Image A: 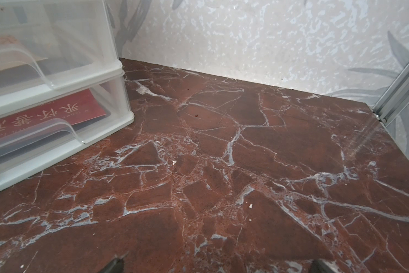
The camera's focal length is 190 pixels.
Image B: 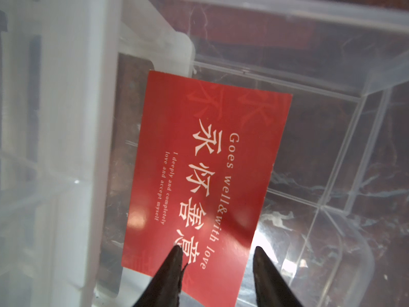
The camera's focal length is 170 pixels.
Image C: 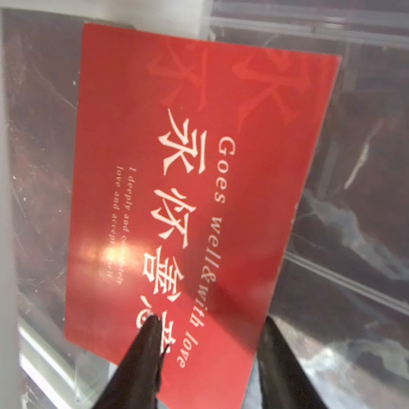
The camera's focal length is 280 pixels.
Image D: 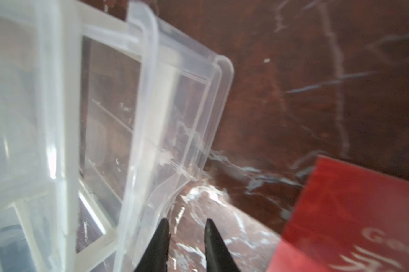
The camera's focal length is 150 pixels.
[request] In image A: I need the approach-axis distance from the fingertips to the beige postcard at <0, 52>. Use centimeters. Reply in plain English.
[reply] Looking down the gripper's axis, the fingertips are behind the beige postcard at <0, 52> by 10.0 centimeters.
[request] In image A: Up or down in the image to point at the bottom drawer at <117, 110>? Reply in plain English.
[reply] From the wrist cam's viewpoint, getting the tool on the bottom drawer at <117, 110> means going up.
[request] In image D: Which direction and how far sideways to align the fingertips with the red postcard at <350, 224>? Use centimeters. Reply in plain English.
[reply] The left-right offset of the red postcard at <350, 224> with respect to the end effector is 7.8 centimeters right.
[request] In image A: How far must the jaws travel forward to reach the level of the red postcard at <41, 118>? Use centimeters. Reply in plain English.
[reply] Along the tool axis, the red postcard at <41, 118> sits beyond the tool tip by 12.2 centimeters.
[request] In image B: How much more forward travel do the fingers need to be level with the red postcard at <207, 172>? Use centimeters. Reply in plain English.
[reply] The approach depth from the fingertips to the red postcard at <207, 172> is about 3.1 centimeters.
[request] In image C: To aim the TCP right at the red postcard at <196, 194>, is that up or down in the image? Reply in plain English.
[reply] To point straight at the red postcard at <196, 194>, the robot's hand shifts in its camera picture up.
